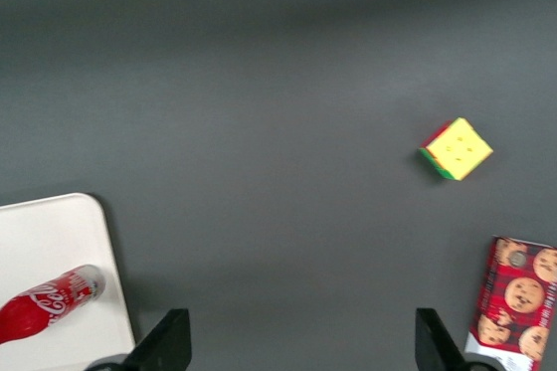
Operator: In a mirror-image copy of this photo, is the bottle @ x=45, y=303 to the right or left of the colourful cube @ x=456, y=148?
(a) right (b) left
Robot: (a)
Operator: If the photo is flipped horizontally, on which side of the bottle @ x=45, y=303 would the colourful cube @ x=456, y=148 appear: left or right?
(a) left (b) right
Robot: (a)
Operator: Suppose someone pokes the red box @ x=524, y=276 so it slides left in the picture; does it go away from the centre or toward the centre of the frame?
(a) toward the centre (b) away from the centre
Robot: (a)
